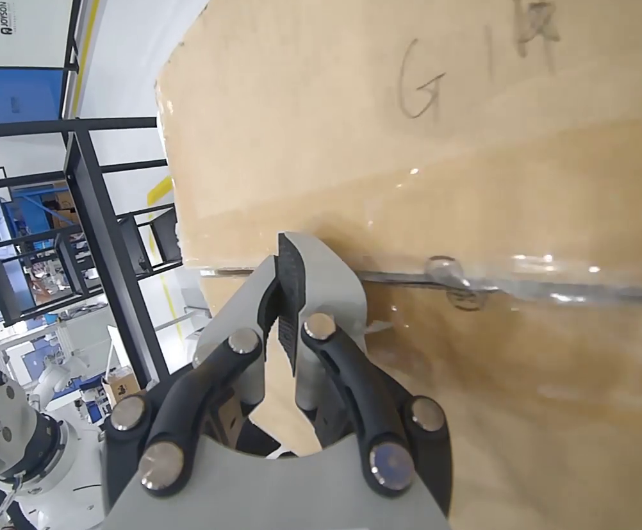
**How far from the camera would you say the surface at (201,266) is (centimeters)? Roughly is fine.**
20cm

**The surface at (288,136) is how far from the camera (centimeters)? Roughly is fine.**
12cm

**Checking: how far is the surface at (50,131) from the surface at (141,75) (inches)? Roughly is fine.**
68in

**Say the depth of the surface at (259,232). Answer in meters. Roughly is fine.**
0.16m

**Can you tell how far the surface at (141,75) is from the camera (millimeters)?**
1840mm

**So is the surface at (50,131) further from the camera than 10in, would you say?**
Yes

